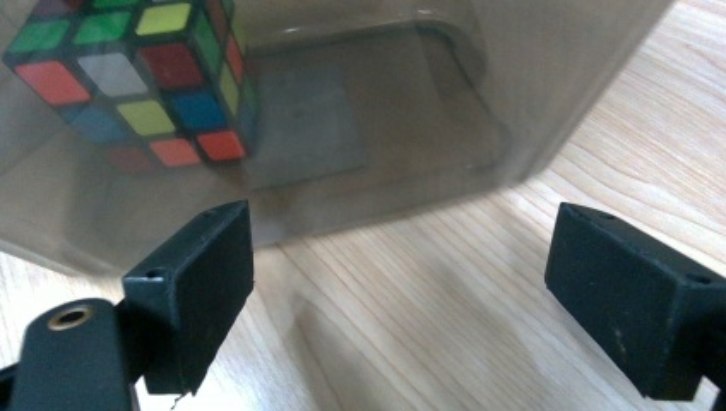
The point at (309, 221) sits 13.1 centimetres from the camera.
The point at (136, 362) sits 6.1 centimetres from the camera.
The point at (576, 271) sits 8.4 centimetres from the camera.
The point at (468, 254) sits 12.9 centimetres from the camera.
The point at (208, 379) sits 11.1 centimetres from the camera.
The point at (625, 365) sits 7.1 centimetres from the camera.
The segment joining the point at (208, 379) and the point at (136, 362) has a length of 5.7 centimetres.
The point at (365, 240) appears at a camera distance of 13.4 centimetres.
